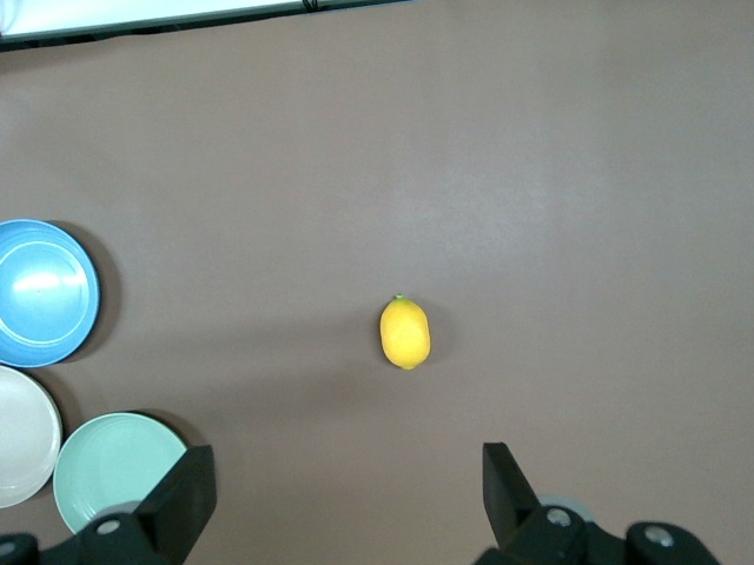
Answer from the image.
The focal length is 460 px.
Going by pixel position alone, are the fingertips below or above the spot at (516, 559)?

In the picture, the fingertips are above the spot at (516, 559).

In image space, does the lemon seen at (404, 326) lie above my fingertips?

Yes.

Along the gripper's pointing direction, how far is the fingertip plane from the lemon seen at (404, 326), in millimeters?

Depth-wise, along the approach, the lemon seen at (404, 326) lies in front of the fingers by 380 millimeters.

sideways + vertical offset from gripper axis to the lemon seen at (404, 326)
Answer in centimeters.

The sideways and vertical offset from the gripper's axis to the lemon seen at (404, 326) is 4.4 centimeters to the right and 3.5 centimeters down.

